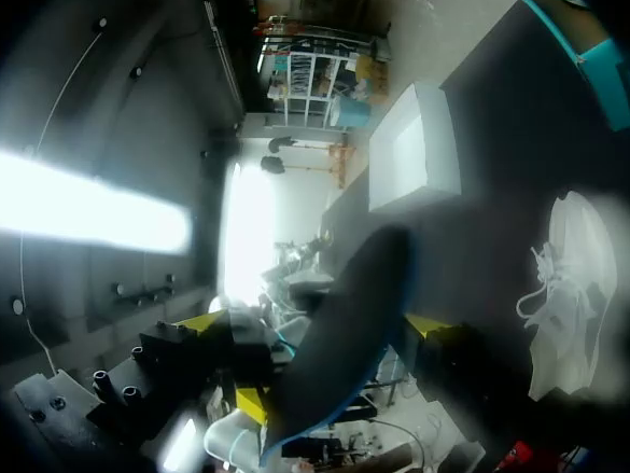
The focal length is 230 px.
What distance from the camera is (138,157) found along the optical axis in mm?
2034

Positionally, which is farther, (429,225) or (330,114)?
(330,114)

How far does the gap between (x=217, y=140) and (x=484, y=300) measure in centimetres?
528.4

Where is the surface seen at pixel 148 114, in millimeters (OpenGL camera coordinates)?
(-2097, 1515, -1970)

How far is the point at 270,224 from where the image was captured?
4511mm

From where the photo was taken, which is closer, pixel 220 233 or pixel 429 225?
pixel 429 225

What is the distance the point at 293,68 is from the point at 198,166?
8.037 feet

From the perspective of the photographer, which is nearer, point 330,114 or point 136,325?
point 136,325

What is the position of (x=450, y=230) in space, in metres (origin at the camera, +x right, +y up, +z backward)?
(0.317, 0.014, -0.463)

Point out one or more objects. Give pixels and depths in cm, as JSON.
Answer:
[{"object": "white box", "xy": [414, 149], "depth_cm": 52.7}, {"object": "table", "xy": [494, 133], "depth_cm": 29.8}]

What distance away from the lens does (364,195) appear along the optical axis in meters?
1.16

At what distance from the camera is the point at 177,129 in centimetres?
275.7

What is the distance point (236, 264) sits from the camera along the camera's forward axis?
4388 mm

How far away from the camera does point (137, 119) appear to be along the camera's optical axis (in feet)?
5.90

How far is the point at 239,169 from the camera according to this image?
451.6 cm

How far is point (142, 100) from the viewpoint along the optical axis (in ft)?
5.81

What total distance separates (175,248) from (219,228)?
1.21 m

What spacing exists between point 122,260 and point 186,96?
2.65m
